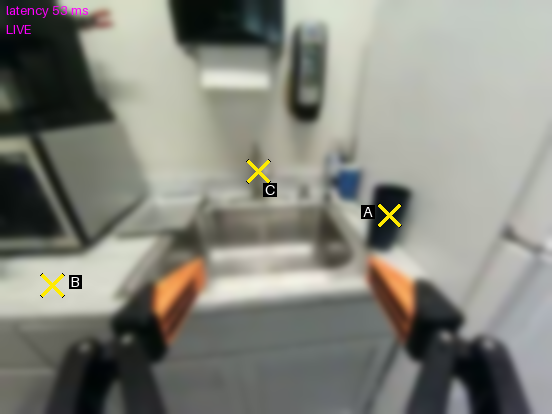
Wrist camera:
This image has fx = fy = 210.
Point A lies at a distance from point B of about 839 millimeters.
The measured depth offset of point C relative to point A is 144 millimeters.
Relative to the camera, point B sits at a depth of 477 millimeters.
